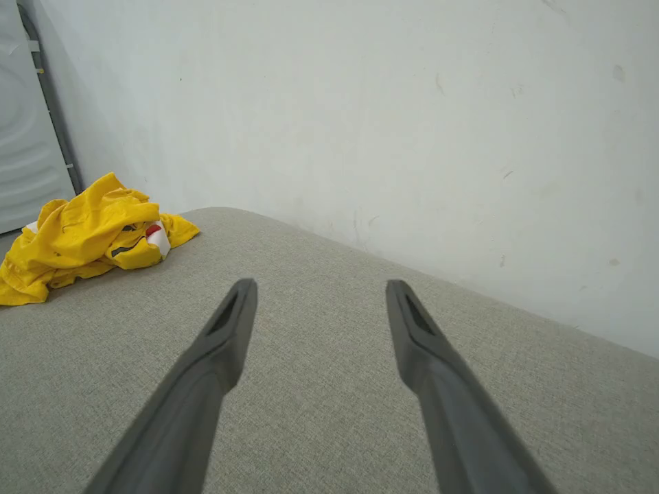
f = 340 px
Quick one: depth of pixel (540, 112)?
0.41 metres from the camera.

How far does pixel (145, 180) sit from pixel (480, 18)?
Looks like 1.09 metres.

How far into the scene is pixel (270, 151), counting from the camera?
The camera is 0.71 metres from pixel (270, 151).

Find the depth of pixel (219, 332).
Estimated at 0.08 metres.

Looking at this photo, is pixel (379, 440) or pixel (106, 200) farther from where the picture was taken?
My answer is pixel (106, 200).

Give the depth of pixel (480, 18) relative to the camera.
Somewhere near 0.40 metres.

